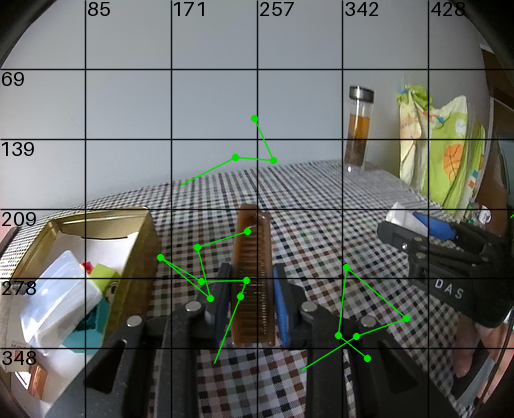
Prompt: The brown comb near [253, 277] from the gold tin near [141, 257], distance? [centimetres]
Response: Roughly 11.4 centimetres.

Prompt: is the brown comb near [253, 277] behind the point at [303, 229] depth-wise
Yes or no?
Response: No.

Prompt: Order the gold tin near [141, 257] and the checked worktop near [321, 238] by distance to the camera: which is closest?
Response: The gold tin.

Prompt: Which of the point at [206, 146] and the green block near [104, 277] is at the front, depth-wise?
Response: The green block near [104, 277].

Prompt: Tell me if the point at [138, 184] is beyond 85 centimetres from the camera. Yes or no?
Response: No.

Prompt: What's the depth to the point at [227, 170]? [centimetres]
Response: Roughly 41.8 centimetres.

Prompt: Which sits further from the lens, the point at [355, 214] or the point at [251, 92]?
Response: The point at [251, 92].

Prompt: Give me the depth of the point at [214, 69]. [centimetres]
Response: Roughly 28.7 centimetres.

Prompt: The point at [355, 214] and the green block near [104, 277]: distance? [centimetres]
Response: Roughly 33.3 centimetres.

